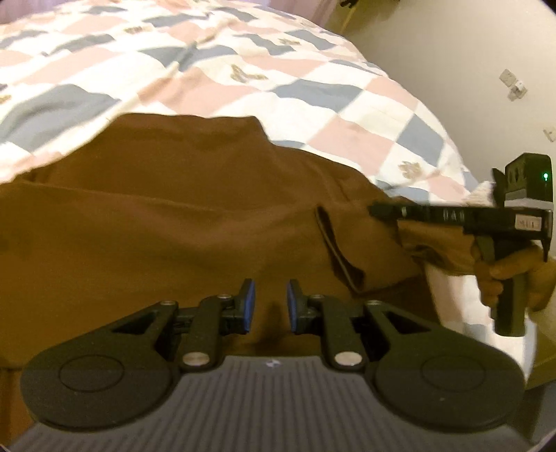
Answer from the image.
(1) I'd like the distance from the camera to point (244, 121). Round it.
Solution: 0.28 metres.
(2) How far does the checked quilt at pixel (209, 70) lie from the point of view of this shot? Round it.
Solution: 0.35 metres.
